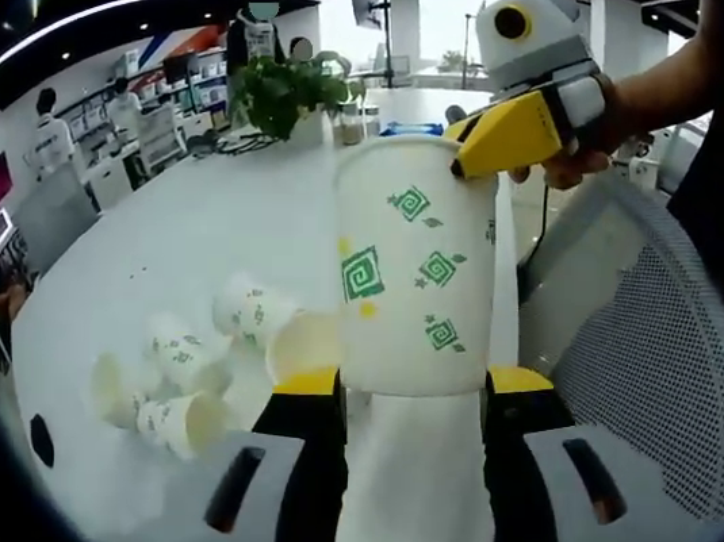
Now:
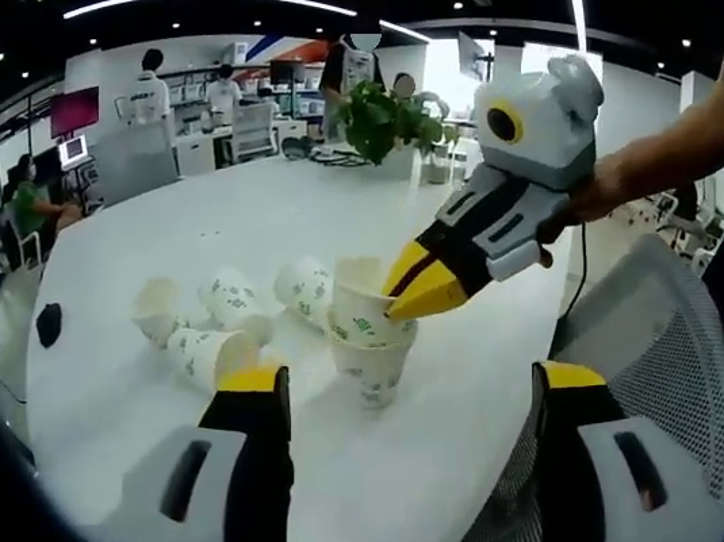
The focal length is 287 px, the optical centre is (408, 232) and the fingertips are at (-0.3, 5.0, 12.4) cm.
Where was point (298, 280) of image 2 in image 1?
[234, 308]
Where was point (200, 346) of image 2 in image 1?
[167, 425]
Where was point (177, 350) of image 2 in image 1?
[150, 435]
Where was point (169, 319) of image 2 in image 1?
[128, 404]
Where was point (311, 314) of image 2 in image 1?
[259, 342]
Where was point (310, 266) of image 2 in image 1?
[243, 287]
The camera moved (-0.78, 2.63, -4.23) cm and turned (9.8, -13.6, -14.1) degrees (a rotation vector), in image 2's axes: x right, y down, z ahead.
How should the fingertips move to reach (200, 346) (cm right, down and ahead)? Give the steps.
Same point in image 1: (167, 425)
Lens distortion: too large to triangulate
Depth: about 18.5 cm
Right of the camera: about -18.1 cm
Down from the camera: about 9.9 cm
Offset = (right, down, depth) - fingertips = (-18.1, 9.9, 18.5) - (-0.3, 5.0, 12.4) = (-17.8, 4.9, 6.1) cm
Is that point where the fingertips would close? no
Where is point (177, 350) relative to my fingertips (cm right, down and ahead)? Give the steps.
Same point in image 1: (150, 435)
Lens distortion: too large to triangulate
Depth: about 18.4 cm
Right of the camera: about -21.5 cm
Down from the camera: about 11.0 cm
Offset = (right, down, depth) - fingertips = (-21.5, 11.0, 18.4) - (-0.3, 5.0, 12.4) = (-21.2, 6.0, 6.0) cm
Is that point where the fingertips would close? no
